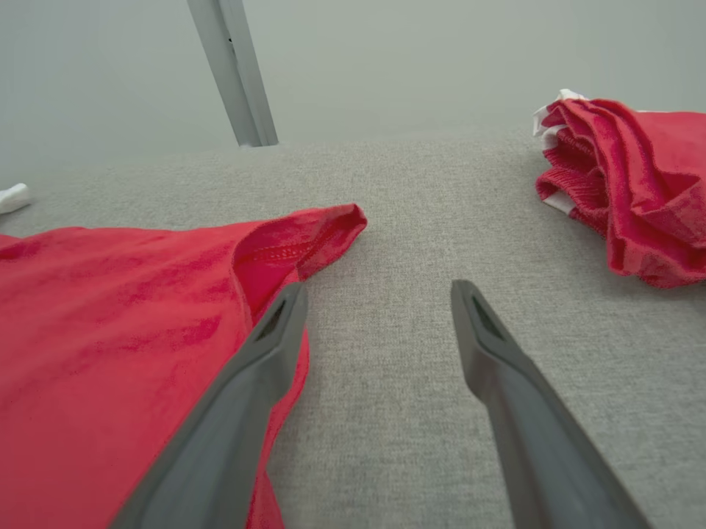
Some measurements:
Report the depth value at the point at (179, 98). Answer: about 59.7 centimetres
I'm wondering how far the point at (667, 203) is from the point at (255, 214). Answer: about 20.6 centimetres
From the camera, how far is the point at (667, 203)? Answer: about 12.4 centimetres
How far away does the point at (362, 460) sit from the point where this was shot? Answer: about 12.2 centimetres
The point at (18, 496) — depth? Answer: about 11.9 centimetres
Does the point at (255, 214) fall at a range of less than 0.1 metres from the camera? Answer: nope
